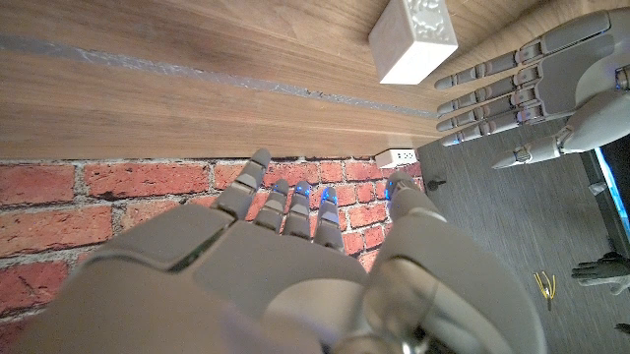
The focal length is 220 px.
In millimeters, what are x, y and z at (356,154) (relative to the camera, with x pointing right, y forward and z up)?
(124, 720, 90)

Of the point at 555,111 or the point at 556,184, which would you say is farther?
the point at 556,184

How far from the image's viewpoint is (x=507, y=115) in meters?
0.277

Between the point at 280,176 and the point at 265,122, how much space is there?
0.675 ft

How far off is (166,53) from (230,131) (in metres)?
0.177

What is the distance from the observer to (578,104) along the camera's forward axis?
0.228 m

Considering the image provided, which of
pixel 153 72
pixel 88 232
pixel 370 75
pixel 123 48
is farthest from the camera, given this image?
pixel 88 232

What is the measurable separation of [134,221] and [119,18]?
33.3cm

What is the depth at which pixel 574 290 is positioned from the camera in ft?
4.174

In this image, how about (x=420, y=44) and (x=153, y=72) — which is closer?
(x=420, y=44)

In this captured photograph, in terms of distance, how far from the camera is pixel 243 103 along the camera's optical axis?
30.9 centimetres

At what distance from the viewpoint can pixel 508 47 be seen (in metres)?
0.319

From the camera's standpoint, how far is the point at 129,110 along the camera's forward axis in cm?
27.4

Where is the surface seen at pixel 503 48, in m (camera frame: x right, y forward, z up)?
(0.268, 0.319, 0.183)

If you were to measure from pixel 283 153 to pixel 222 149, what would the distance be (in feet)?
0.498

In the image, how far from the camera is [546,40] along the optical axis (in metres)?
0.238

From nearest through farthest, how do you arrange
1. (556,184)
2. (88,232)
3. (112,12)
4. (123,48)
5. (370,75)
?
(112,12) → (123,48) → (370,75) → (88,232) → (556,184)

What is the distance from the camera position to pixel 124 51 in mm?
196

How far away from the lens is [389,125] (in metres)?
0.521

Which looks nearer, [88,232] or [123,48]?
[123,48]

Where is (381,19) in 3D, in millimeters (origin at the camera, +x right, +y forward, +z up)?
(61, 214, 150)

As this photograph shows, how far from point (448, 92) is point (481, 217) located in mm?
1569

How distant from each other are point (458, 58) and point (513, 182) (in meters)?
1.600
